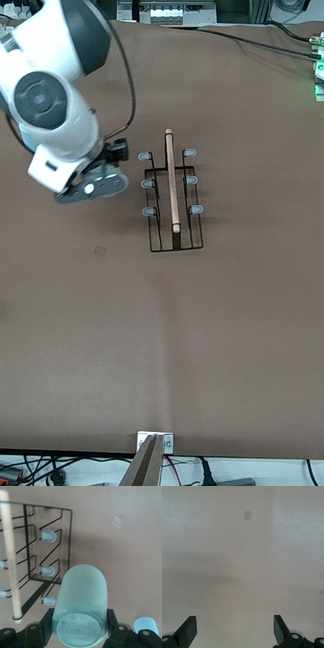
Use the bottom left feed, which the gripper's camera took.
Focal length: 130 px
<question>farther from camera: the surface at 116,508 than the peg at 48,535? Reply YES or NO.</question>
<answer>YES</answer>
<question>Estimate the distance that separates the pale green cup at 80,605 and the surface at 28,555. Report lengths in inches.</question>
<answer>13.5</answer>
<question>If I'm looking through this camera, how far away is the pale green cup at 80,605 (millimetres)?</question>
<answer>121</answer>
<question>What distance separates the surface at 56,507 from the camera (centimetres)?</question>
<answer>34.9</answer>
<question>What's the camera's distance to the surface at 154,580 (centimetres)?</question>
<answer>38.1</answer>
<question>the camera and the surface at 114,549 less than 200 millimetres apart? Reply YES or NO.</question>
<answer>NO</answer>
